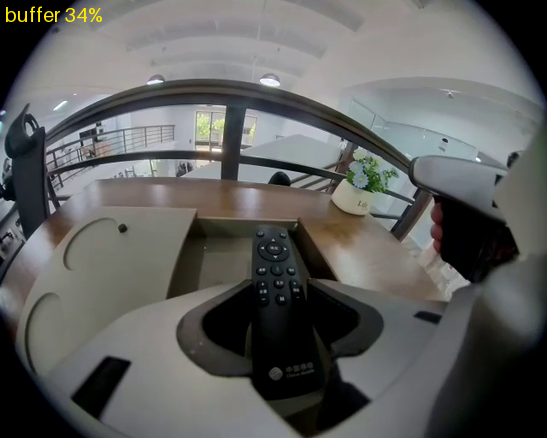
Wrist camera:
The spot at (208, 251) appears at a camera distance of 0.153 m.
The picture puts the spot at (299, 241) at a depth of 0.194 m.
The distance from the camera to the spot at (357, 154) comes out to 0.263 m.
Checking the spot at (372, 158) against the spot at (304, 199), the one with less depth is the spot at (372, 158).
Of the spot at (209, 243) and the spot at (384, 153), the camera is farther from the spot at (384, 153).
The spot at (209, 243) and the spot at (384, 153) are 0.755 m apart.
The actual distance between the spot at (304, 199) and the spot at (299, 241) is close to 0.196 m.
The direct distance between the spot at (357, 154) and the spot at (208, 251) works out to 0.363 m.
